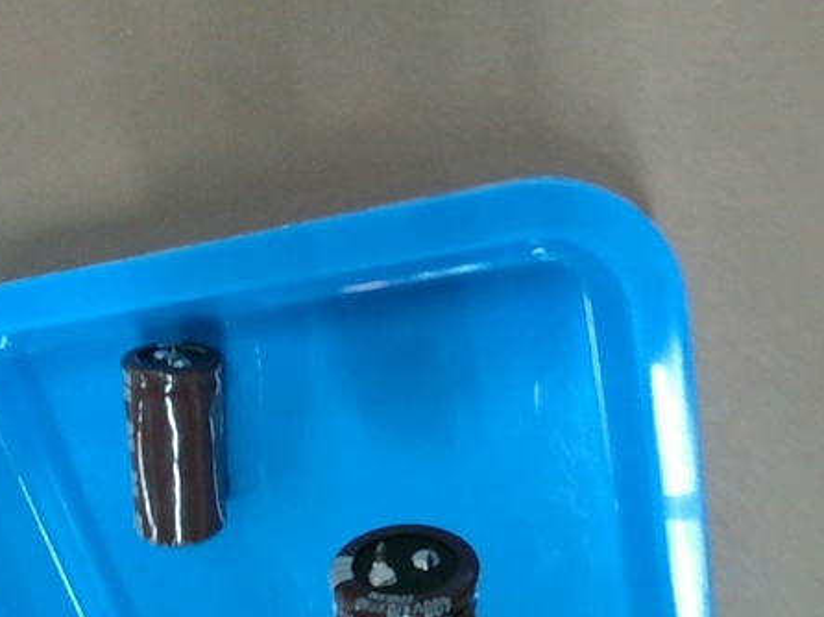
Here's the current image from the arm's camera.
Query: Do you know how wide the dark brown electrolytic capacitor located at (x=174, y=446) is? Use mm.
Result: 27
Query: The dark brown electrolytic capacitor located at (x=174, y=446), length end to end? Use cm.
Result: 6.4
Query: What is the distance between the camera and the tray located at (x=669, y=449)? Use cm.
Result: 19.4
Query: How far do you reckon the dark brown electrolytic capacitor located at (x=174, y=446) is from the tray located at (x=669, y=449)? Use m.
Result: 0.146
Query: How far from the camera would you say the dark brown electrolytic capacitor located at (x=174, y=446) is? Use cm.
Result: 21.9
